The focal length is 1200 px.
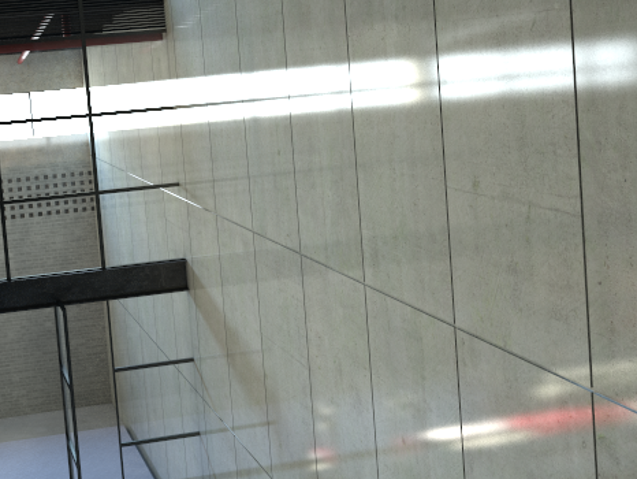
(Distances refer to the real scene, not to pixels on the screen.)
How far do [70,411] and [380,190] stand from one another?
7.16m

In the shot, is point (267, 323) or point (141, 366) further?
point (141, 366)

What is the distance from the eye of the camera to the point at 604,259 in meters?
5.24

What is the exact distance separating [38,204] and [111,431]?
7580mm

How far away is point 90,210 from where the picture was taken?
44.1ft

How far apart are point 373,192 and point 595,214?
8.60ft

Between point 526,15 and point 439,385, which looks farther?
point 439,385

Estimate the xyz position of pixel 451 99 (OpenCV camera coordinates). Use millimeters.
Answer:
(703, -749, 6466)

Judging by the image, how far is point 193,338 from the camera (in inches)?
548

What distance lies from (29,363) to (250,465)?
10455mm

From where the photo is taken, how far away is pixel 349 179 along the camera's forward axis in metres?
8.16

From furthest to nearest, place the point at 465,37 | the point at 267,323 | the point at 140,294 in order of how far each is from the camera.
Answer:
1. the point at 140,294
2. the point at 267,323
3. the point at 465,37

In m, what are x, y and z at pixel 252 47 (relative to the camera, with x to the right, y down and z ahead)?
(-0.56, -1.63, 10.08)

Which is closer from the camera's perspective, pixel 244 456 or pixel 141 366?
pixel 244 456

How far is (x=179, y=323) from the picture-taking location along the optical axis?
14.0m

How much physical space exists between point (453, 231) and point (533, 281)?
89cm

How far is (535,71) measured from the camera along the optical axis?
5585mm

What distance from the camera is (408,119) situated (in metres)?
7.07

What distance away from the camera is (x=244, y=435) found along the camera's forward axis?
12.0 metres

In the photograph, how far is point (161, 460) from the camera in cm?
1410

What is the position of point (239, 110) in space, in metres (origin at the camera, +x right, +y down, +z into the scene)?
(-0.70, -1.16, 10.71)

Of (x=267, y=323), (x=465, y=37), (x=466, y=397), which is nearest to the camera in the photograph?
(x=465, y=37)

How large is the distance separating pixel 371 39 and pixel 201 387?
716cm
